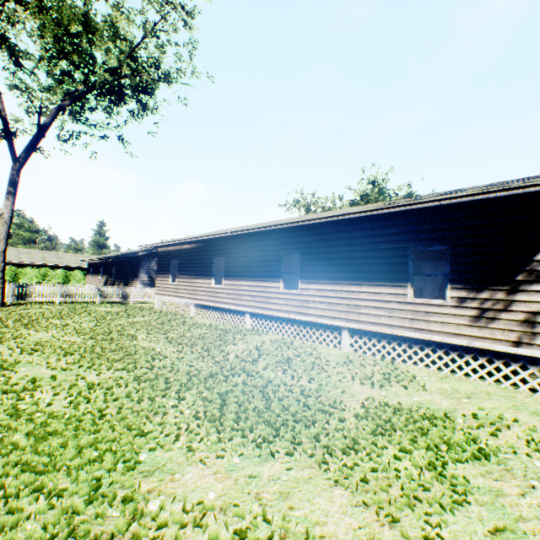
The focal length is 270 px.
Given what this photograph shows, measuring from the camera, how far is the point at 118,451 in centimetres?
327

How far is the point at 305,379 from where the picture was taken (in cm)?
631

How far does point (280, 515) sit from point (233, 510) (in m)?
0.45

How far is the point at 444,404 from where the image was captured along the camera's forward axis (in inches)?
205

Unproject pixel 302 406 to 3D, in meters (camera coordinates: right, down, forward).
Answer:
(0.58, 2.42, 4.80)

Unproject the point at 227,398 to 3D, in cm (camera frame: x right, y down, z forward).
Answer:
(-80, 241, 505)

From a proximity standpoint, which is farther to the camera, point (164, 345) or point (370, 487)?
point (164, 345)

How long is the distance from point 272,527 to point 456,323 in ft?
22.3

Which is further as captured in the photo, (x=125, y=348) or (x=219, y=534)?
(x=125, y=348)

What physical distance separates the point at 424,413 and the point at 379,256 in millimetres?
4978

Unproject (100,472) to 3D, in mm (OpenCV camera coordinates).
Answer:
(-1860, 2231, 2969)

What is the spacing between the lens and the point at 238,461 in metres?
3.22

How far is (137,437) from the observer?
360cm

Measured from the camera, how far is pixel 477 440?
3.95 metres

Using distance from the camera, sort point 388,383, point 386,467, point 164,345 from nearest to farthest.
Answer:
point 386,467, point 388,383, point 164,345

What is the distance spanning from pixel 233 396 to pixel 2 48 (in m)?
24.5

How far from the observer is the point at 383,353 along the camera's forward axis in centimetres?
838

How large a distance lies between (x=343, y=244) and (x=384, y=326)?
3.06 metres

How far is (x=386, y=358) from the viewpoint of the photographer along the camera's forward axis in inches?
326

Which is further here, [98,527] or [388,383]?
[388,383]

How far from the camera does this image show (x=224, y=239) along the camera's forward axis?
46.3ft

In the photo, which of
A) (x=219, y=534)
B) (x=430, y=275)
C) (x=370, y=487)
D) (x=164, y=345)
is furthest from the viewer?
(x=164, y=345)

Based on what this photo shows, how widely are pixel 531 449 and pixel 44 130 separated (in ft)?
81.3
